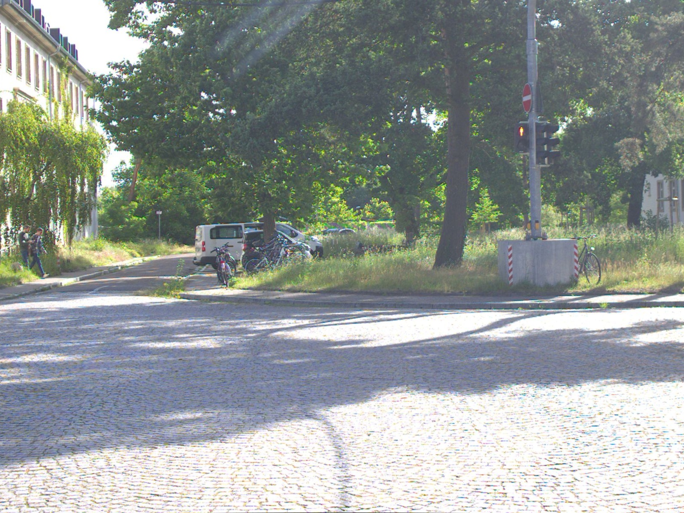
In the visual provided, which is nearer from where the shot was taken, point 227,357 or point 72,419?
point 72,419

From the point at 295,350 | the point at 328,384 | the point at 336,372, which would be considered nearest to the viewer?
the point at 328,384

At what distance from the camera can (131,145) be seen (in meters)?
50.1

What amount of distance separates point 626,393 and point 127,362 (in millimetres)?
6098

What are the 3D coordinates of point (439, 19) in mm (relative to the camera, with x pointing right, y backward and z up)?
(2259, -33859, 5433)

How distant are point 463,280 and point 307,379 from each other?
16.5m

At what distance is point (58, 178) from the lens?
59.3 metres

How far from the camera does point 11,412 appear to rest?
1217 centimetres

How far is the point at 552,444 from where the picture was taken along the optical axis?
10080mm

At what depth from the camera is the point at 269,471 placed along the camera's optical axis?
901 cm

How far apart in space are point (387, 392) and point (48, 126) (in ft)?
158

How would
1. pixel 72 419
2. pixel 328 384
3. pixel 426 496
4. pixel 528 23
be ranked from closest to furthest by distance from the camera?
pixel 426 496
pixel 72 419
pixel 328 384
pixel 528 23

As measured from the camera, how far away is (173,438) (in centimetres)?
1050

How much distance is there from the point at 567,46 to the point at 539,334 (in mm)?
14074

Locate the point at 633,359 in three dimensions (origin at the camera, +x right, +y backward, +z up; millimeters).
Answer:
(3198, -16101, -1125)

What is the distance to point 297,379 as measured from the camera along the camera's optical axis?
1446 cm

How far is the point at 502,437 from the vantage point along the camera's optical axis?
10.4 meters

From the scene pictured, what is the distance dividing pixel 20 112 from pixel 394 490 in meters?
52.4

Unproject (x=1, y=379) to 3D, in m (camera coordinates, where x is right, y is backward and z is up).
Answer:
(-3.49, -15.00, -1.25)

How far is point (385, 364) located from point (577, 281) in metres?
14.2

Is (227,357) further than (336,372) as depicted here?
Yes

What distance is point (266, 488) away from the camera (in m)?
8.43

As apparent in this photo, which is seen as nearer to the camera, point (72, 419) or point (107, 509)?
point (107, 509)
